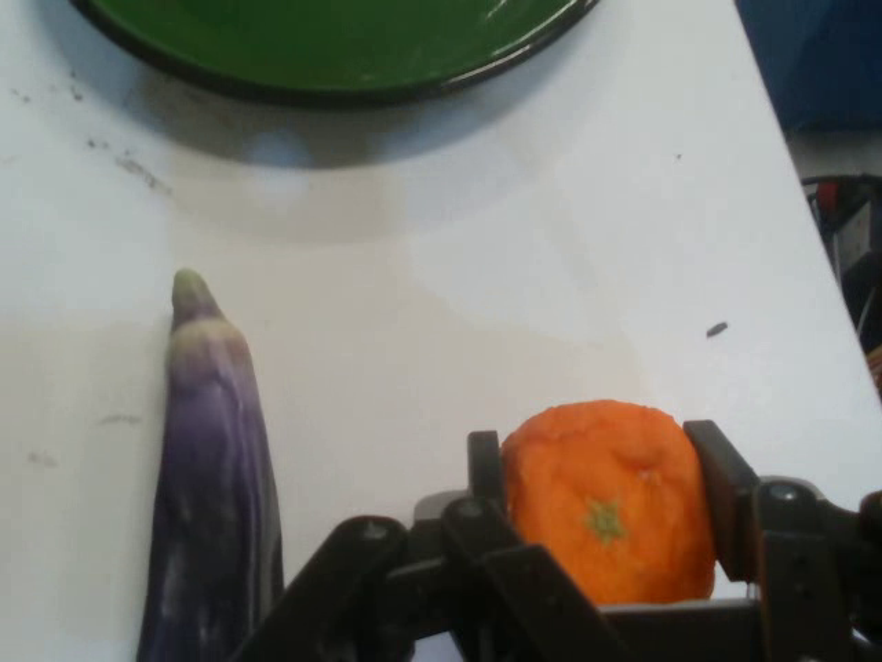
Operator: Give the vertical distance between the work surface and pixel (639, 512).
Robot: approximately 3.7 inches
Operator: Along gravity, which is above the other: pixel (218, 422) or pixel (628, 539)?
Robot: pixel (628, 539)
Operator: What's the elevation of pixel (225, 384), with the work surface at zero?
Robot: approximately 1.3 inches
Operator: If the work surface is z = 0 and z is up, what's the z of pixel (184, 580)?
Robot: approximately 1.4 inches
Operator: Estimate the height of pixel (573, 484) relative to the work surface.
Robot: approximately 3.6 inches
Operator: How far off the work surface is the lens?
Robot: approximately 10.0 inches
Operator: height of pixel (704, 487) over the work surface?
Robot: approximately 3.5 inches
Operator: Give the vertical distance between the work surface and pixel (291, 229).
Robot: approximately 0.0 inches
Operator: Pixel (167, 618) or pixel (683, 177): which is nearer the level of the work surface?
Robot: pixel (683, 177)
